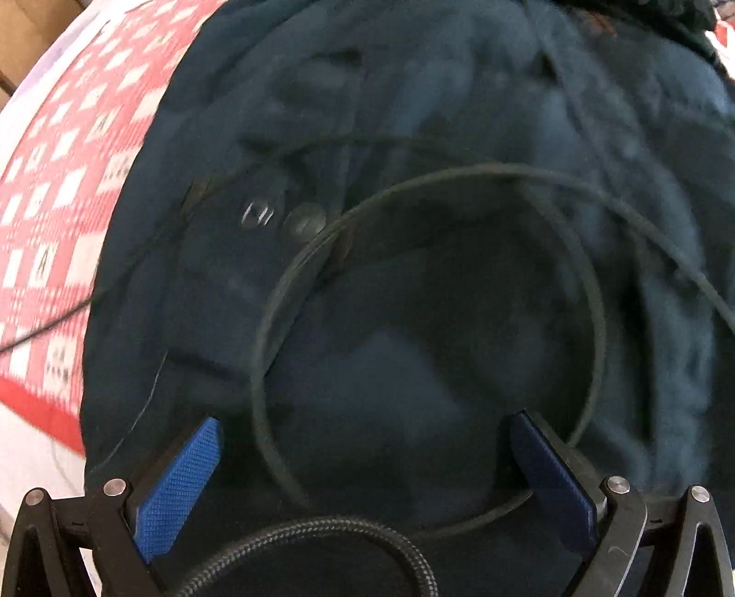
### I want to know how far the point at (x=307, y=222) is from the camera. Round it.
4 inches.

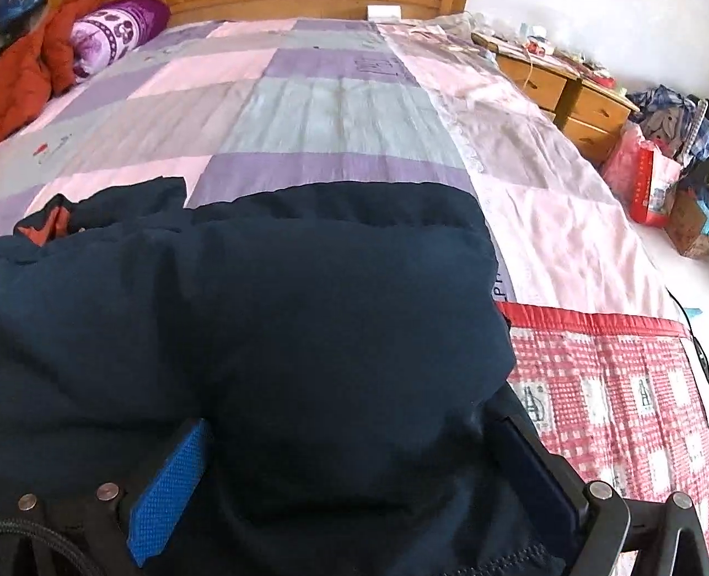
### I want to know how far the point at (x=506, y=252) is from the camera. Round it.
13 inches.

